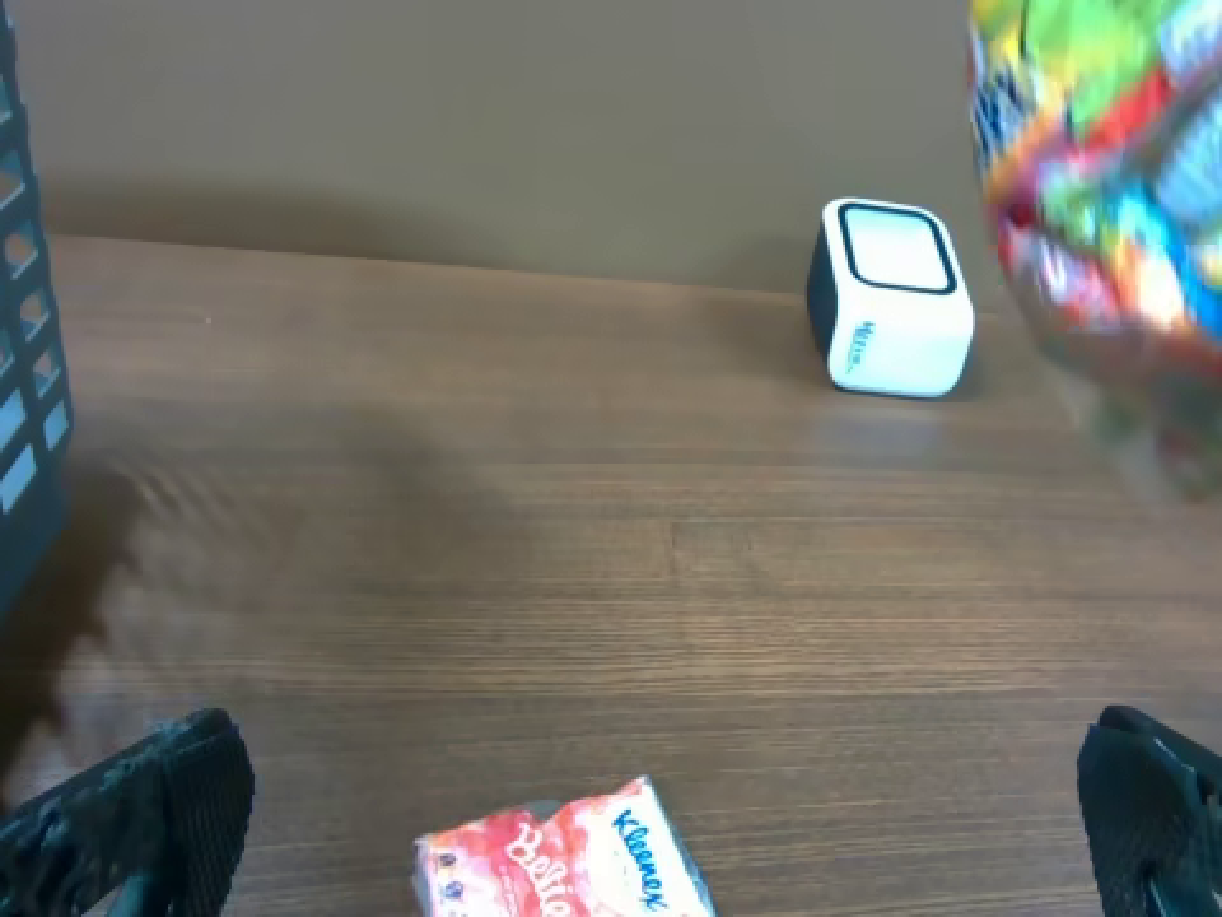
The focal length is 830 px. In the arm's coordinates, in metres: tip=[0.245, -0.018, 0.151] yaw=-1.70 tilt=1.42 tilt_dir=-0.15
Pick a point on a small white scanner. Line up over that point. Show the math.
Small white scanner: pixel (894, 301)
Spot straight below the gripper: below the image
Error right in the image: about 0.150 m
Error up in the image: about 0.412 m
Image right, in the arm's axes = (cos(yaw), sin(yaw)) = (cos(-1.70), sin(-1.70)) = (-0.129, -0.992)
Image up, in the arm's axes = (-sin(yaw), cos(yaw)) = (0.992, -0.129)
Move = error right * image right + error up * image up = 0.150 * (-0.129, -0.992) + 0.412 * (0.992, -0.129) = (0.389, -0.202) m
Target = tip + move = (0.245, -0.018) + (0.389, -0.202) = (0.634, -0.220) m
Distance to move = sqrt(0.389^2 + (-0.202)^2) = 0.438 m
Lined up already (within 0.02 m)? 0.438 >= 0.02, so no
